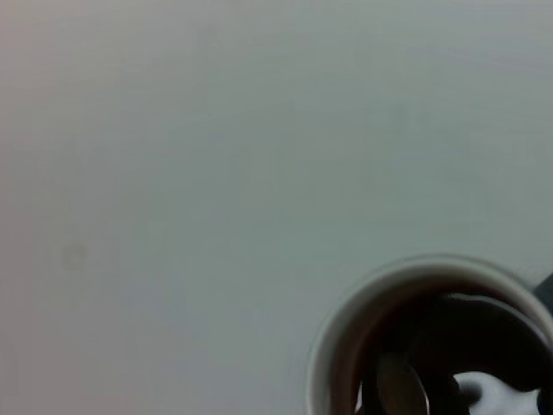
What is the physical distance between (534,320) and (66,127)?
0.824 feet

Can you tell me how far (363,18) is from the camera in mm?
368

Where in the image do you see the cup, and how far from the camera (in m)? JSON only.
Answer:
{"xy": [329, 354], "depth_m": 0.263}

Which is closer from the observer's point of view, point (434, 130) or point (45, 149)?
point (434, 130)

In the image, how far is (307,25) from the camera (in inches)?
14.77

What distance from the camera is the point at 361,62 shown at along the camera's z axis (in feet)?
1.193

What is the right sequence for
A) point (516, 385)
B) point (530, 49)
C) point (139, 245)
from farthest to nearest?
point (139, 245) > point (530, 49) > point (516, 385)

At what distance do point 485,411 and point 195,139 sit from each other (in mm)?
174

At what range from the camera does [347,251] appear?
34.8 cm

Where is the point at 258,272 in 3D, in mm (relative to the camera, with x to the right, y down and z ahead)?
(-8, 28, 358)

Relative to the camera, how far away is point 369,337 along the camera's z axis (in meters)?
0.296

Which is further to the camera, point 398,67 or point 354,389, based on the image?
point 398,67

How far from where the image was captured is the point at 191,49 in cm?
39.2

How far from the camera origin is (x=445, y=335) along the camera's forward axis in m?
0.304

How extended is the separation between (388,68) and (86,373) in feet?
0.621

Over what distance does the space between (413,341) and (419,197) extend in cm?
6.6

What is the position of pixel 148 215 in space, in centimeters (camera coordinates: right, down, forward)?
(-5.9, 0.3, 38.1)

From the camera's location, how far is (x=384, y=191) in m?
0.348
